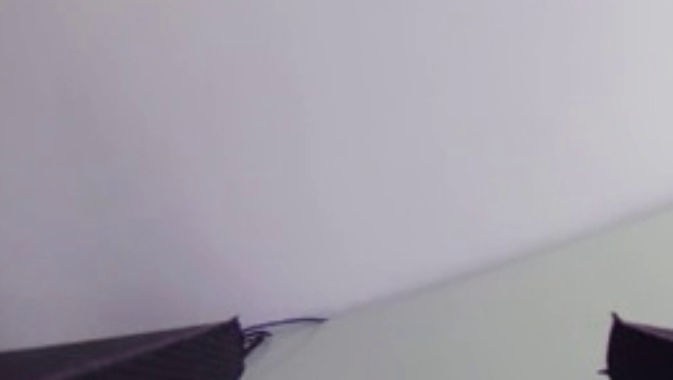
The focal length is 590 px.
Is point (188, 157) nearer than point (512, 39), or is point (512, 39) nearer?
point (512, 39)

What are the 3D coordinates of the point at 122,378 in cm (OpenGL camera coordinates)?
(-3.0, -2.6, -7.4)

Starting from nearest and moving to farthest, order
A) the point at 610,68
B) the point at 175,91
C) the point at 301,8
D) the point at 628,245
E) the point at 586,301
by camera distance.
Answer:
the point at 586,301
the point at 628,245
the point at 610,68
the point at 301,8
the point at 175,91

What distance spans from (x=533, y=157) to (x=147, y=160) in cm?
55.9

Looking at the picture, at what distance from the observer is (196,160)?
2.760 ft

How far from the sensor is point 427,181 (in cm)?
77.0

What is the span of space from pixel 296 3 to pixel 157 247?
1.396ft

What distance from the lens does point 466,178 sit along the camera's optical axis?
75.8cm

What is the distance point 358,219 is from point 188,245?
27.0cm

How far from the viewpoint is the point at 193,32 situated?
0.801 m

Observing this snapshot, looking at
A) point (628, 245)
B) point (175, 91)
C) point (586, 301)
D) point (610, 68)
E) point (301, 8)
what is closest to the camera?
point (586, 301)

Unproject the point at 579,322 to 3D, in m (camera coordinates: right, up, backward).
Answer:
(0.228, -0.127, -0.510)

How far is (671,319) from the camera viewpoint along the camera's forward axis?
0.434 meters

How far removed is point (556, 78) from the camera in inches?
27.71

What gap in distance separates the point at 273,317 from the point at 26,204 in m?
0.487

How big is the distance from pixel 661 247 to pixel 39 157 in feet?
3.081

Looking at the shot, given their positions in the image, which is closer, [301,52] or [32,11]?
[301,52]

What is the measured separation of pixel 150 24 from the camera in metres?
0.813

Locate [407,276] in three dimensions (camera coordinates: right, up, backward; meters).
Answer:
(0.097, -0.120, -0.805)

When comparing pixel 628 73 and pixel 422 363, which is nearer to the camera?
pixel 422 363

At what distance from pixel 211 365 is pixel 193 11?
2.543ft

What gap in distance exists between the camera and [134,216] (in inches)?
34.77

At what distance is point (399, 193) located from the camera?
2.569 ft
